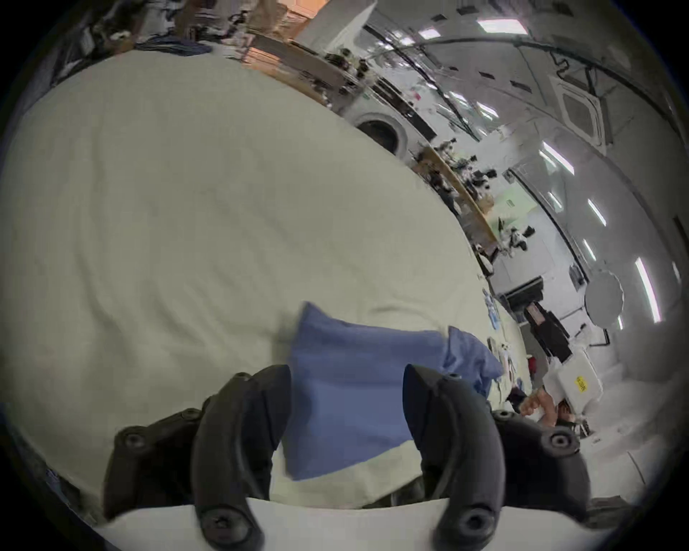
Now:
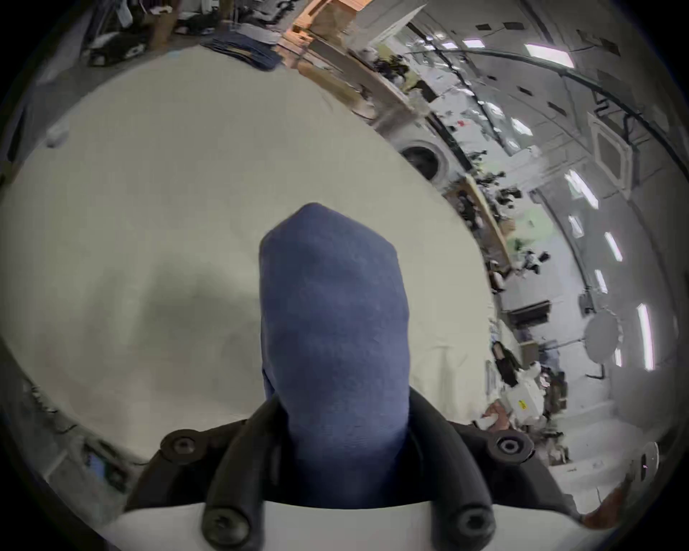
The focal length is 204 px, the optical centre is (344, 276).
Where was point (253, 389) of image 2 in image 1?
out of view
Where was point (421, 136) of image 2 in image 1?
[373, 108]
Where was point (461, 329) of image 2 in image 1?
[447, 295]
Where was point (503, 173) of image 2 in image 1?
[475, 157]
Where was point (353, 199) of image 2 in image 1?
[246, 123]
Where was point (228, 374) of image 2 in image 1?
out of view
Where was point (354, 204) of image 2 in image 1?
[246, 126]
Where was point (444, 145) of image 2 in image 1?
[399, 114]
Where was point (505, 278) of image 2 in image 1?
[492, 260]
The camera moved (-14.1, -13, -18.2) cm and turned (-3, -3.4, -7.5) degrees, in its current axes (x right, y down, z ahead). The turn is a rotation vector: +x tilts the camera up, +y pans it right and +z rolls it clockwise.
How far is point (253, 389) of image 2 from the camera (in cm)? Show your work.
Match in image 1: out of view, so can't triangulate
Depth by eye ~ 19.8 cm
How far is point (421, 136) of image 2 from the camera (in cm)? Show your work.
Match in image 1: (373, 108)
Lens distortion: too large to triangulate
Depth by eye ~ 110.5 cm
